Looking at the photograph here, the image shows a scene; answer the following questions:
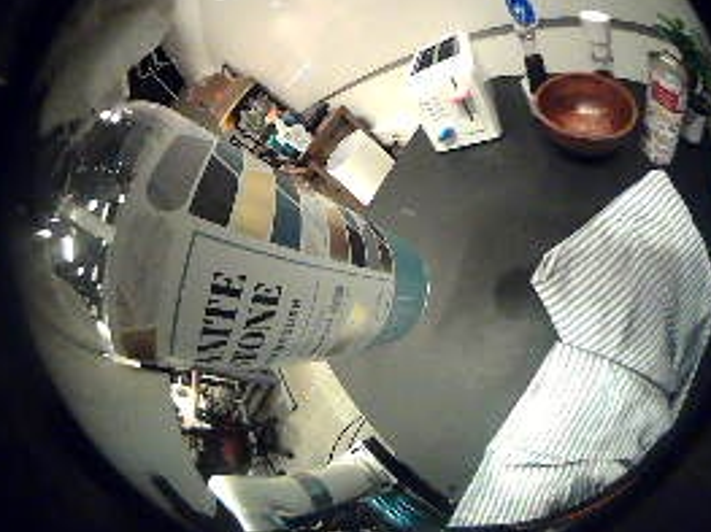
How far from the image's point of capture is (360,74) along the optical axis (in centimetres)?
68.2

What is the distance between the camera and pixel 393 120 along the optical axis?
2.954 ft

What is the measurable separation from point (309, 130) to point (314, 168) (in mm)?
299

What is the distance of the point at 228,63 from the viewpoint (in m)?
1.118

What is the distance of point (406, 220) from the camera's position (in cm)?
42.7

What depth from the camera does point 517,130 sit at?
0.895 ft

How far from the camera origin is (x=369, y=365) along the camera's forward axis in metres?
0.382

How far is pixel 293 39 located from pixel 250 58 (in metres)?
0.692

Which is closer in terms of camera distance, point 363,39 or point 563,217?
point 563,217

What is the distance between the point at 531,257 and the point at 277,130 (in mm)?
1327

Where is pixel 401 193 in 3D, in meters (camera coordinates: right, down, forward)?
(0.111, -0.175, 0.463)

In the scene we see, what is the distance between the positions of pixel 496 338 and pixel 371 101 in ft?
3.777

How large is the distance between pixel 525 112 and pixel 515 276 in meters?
0.375

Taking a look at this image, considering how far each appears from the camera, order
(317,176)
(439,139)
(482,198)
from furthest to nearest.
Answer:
1. (317,176)
2. (439,139)
3. (482,198)

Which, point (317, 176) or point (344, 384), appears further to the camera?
point (317, 176)

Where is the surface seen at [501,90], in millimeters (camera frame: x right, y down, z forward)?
(384, -438, 310)

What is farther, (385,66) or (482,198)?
(385,66)

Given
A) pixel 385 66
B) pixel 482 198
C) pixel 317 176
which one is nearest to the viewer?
pixel 482 198

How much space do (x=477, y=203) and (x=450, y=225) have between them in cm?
6.5

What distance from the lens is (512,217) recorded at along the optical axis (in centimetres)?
26.5

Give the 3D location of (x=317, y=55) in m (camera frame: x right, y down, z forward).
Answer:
(-0.243, -1.043, 0.673)

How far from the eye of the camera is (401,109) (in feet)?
2.560

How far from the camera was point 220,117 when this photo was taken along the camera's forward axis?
1.271m
